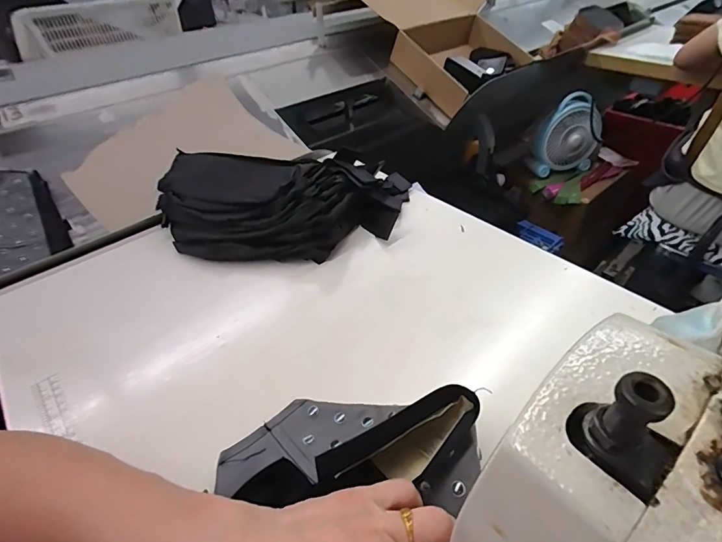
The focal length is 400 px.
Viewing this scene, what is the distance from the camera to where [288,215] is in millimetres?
485

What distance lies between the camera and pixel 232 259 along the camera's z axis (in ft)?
1.604

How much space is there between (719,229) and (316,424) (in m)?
1.059

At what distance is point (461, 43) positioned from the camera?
4.247ft

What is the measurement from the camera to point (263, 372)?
46.8cm

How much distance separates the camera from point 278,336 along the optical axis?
0.470m

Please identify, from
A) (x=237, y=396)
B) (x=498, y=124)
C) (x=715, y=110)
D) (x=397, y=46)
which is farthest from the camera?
(x=498, y=124)

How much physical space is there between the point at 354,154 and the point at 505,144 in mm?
1456

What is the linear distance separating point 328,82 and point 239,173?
628mm

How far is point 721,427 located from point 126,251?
577 millimetres

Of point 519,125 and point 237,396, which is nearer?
point 237,396

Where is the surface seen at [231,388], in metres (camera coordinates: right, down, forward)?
(-0.147, 0.134, 0.457)

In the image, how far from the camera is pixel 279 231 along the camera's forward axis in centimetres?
48.4

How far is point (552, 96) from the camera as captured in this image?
163.4 centimetres

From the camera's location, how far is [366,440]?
271mm

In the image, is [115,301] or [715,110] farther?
[715,110]

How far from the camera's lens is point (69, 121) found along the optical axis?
28.88 inches

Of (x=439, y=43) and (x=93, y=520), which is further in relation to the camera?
(x=439, y=43)

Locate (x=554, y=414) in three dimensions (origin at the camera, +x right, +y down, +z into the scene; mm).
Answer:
(47, 35, 98)

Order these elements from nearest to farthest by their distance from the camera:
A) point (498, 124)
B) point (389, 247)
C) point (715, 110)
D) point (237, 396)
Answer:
point (237, 396) → point (389, 247) → point (715, 110) → point (498, 124)

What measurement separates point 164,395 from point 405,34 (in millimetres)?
1046

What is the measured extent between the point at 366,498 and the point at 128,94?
847 millimetres

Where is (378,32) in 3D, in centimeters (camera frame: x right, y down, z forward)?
(4.7, -62.9, 106.6)
